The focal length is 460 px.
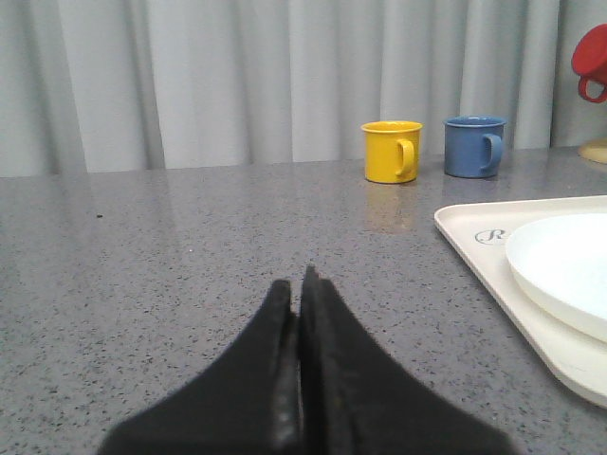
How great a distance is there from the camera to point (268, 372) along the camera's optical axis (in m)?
0.074

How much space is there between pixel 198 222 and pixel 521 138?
0.526 m

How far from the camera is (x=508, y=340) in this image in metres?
0.271

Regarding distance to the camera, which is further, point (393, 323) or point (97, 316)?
point (97, 316)

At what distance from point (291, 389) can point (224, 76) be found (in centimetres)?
65.2

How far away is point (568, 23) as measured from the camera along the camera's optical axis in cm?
69.6

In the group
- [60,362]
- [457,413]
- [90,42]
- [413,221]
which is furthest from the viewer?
[90,42]

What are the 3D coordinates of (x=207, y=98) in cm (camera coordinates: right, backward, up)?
(-14.4, -69.2, 16.1)

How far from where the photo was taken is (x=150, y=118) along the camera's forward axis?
2.355 feet

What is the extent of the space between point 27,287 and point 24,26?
0.472m

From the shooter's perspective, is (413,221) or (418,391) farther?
(413,221)

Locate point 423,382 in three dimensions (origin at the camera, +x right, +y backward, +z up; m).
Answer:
(0.064, -0.252, -0.095)

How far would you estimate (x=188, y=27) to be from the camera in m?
0.660

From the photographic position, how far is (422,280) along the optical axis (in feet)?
1.123

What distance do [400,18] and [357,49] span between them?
0.074m

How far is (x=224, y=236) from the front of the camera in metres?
0.447

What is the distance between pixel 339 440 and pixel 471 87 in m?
0.717

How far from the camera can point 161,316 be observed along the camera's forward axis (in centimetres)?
31.4

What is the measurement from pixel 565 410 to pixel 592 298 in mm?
112

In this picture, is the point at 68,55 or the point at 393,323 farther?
the point at 68,55

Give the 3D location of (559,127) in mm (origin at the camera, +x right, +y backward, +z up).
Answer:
(401, -738, 124)

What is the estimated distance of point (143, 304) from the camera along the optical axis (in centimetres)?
33.1

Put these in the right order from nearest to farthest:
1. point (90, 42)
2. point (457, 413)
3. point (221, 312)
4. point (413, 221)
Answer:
1. point (457, 413)
2. point (221, 312)
3. point (413, 221)
4. point (90, 42)
